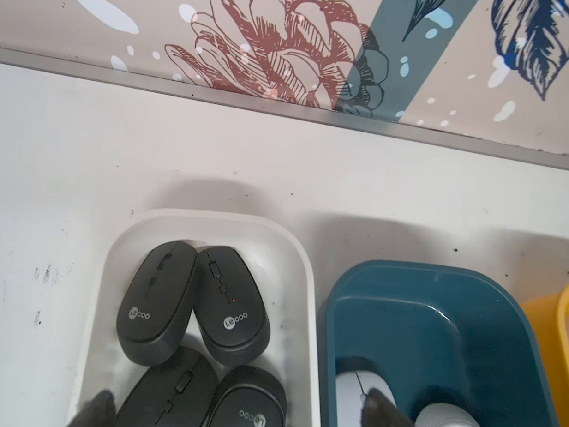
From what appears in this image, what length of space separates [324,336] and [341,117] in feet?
0.920

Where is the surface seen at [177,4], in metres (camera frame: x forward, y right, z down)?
(0.321, -0.114, -0.205)

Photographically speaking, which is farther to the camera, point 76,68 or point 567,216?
point 567,216

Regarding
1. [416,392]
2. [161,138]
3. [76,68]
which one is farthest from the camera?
[76,68]

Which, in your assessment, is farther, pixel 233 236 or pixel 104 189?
pixel 104 189

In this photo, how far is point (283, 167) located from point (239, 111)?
8.5cm

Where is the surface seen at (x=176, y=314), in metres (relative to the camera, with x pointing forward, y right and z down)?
(0.226, -0.083, 0.072)

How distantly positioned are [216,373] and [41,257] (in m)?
0.191

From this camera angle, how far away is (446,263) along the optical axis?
357 millimetres

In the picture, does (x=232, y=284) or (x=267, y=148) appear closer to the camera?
(x=232, y=284)

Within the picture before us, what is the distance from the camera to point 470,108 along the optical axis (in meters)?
0.431

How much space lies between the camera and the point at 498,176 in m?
0.422

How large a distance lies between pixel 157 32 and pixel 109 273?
0.885 ft

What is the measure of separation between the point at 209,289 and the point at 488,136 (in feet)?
1.377

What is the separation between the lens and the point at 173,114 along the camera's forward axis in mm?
351

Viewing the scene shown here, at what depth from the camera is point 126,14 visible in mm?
328

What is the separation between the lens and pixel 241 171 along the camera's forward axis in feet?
1.124

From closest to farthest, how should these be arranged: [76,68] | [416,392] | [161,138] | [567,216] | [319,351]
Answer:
[319,351], [416,392], [161,138], [76,68], [567,216]

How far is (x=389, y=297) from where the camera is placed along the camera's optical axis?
0.314m

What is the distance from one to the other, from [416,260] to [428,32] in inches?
8.65

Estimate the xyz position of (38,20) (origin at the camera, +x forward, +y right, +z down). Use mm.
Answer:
(329, -286, -211)

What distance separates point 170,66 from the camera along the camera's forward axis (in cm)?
38.1

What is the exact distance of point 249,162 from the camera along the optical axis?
0.350m
